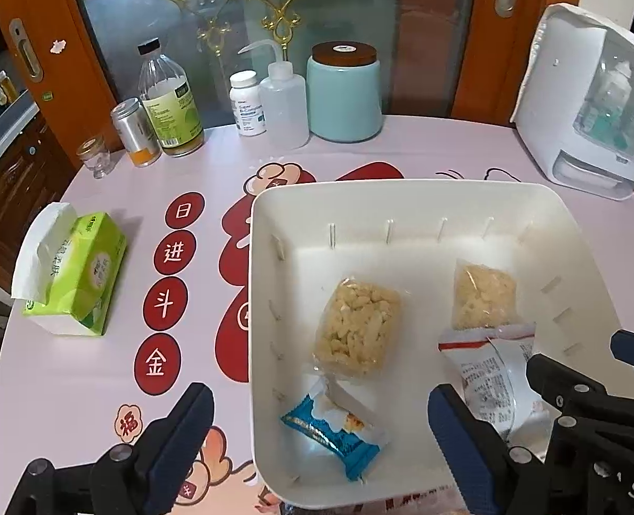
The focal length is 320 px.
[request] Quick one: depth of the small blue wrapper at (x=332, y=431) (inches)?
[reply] 8.6
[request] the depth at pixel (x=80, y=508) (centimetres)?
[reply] 4.8
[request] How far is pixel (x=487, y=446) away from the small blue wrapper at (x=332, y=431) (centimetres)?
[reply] 17.4
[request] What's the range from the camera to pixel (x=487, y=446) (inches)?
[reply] 2.6
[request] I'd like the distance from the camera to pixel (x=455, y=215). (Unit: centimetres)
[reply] 31.4
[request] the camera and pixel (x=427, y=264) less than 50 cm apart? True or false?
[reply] True.
